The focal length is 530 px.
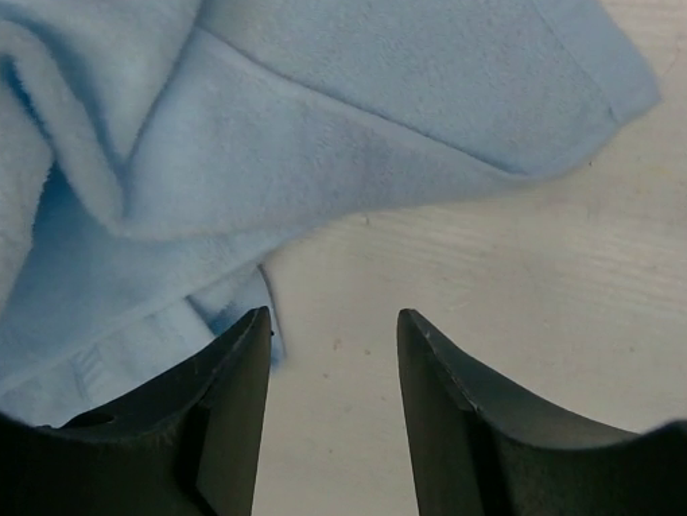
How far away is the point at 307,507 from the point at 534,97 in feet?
0.821

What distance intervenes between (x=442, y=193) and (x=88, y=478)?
0.186 metres

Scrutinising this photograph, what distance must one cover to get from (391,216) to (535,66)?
3.12 inches

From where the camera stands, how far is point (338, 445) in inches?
11.11

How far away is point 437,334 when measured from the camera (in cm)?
12.1

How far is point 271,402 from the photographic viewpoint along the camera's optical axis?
0.284 metres

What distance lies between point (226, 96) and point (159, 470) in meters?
0.188

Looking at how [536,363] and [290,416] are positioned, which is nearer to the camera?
[536,363]

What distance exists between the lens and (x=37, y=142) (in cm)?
17.1

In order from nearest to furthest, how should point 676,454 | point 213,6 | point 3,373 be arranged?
point 676,454 → point 213,6 → point 3,373

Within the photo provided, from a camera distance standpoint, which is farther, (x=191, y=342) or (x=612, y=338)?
(x=191, y=342)

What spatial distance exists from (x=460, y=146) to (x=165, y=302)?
0.484ft

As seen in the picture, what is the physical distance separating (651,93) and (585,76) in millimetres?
23

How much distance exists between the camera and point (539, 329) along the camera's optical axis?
226 mm

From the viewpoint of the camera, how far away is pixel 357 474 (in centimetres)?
28.6

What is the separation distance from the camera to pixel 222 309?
0.828ft

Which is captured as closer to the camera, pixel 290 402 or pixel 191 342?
pixel 191 342

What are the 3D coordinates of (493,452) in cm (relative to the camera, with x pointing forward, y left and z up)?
(6.0, -1.7, -2.2)

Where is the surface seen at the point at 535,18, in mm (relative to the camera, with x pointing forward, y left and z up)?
(184, -67, 84)

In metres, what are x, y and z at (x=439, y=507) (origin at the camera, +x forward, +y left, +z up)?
(0.091, -0.017, -0.043)

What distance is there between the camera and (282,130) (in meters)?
0.222

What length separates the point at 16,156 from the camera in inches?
6.61

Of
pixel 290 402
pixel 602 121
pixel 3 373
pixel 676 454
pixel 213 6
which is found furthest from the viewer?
pixel 290 402
